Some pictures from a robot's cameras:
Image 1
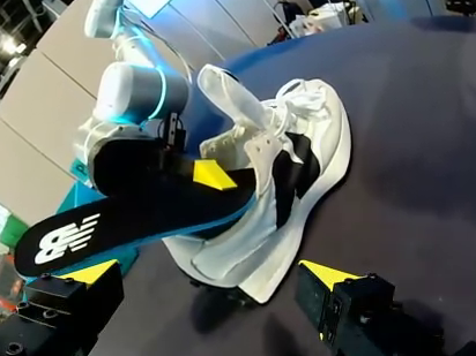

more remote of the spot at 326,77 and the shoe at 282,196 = The spot at 326,77
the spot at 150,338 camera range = 0.273 metres
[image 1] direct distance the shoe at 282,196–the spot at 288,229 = 0.036 metres
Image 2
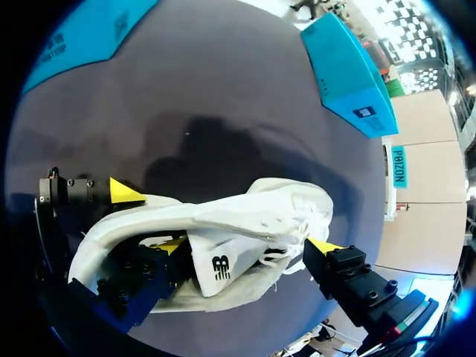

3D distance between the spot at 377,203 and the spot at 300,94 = 0.575 metres
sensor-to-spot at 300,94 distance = 0.257 metres
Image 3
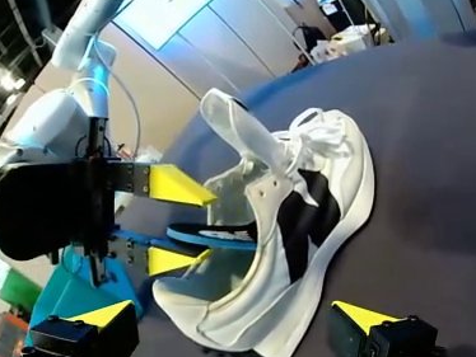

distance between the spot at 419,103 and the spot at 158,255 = 0.339 metres
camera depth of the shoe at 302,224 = 0.206 metres
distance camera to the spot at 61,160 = 0.167 metres
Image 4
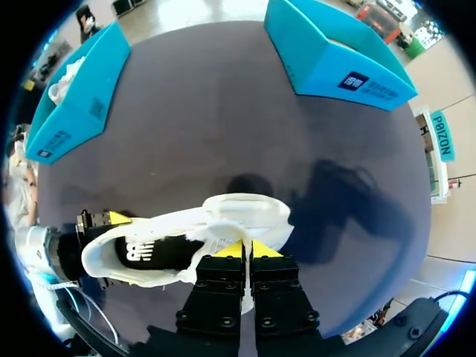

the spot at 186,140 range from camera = 0.232 metres
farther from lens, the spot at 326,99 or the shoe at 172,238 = The spot at 326,99
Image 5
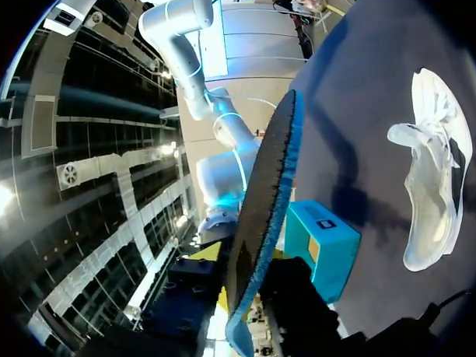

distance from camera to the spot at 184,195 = 7.606 metres
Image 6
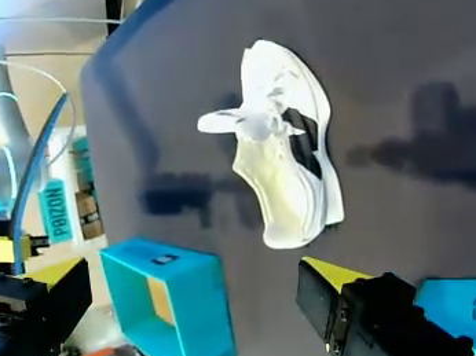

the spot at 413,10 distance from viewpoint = 0.272 metres
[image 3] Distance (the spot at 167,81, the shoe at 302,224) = 2.223 metres
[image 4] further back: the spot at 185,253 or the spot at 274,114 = The spot at 274,114
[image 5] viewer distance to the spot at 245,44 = 1.744 metres
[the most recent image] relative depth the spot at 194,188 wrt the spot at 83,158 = -1.280 metres
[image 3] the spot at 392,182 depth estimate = 0.243 metres
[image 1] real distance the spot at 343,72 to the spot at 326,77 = 0.035 metres
